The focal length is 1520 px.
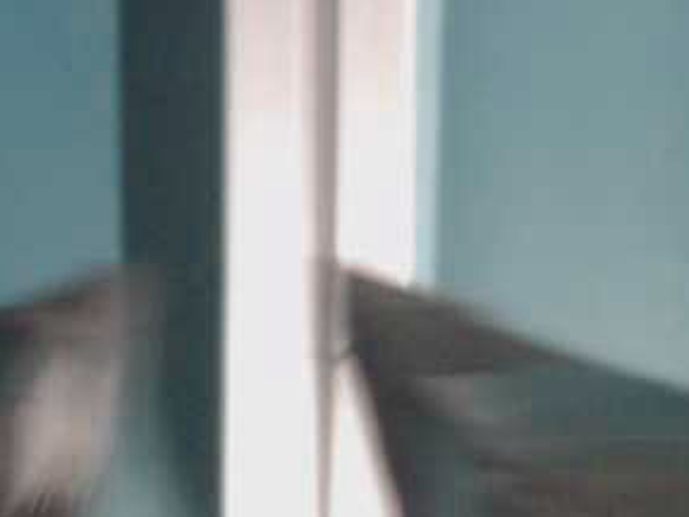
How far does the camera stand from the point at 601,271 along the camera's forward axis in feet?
1.01

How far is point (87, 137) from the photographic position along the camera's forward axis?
0.954 ft

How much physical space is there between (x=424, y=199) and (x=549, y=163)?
0.084 ft

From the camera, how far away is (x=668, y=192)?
0.31 metres

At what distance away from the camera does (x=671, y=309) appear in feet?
1.02

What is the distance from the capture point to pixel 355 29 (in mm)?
251

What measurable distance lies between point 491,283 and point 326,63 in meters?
0.07

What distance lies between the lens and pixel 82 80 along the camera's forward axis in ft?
0.95

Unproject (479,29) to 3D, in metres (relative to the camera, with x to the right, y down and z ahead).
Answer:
(0.026, -0.045, 0.299)

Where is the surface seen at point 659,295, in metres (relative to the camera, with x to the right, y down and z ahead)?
(0.063, 0.007, 0.309)

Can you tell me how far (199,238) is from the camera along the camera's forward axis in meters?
0.30

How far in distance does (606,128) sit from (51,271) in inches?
4.43

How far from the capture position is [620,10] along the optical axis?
300mm

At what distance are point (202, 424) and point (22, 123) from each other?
6.9 cm

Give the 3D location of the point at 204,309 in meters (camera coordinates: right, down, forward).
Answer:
(-0.027, 0.010, 0.298)

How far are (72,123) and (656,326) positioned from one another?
0.12m

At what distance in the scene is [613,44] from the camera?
0.987 ft
